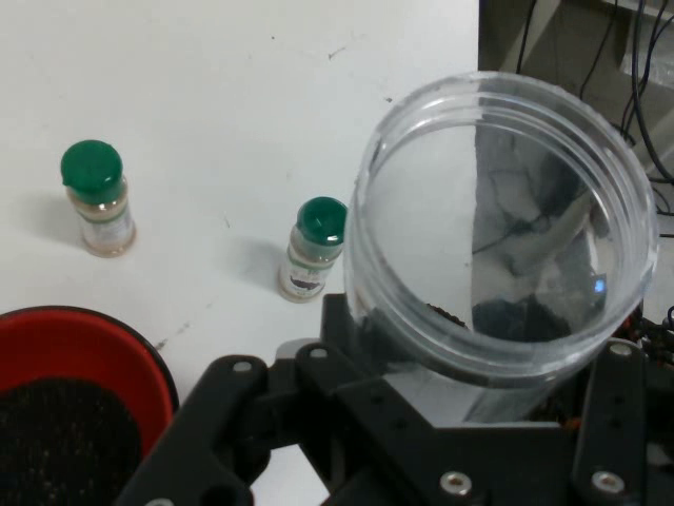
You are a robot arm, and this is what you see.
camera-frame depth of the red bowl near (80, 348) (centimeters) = 41.6
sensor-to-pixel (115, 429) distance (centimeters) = 41.5
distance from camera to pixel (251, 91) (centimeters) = 57.5
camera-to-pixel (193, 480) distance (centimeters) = 10.3
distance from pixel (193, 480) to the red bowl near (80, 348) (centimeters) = 34.5
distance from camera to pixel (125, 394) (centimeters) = 42.6
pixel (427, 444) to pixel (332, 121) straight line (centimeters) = 49.7
